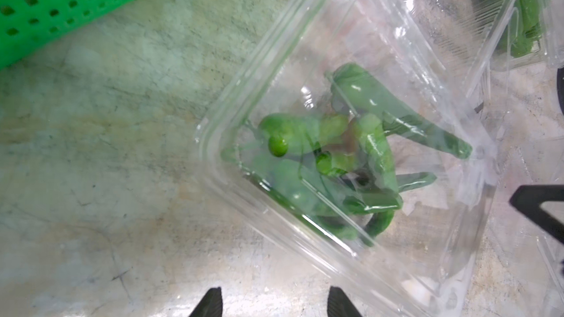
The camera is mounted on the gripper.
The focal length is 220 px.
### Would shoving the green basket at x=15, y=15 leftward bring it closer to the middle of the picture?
no

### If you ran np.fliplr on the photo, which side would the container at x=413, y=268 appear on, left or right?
left

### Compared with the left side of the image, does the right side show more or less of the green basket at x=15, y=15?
less

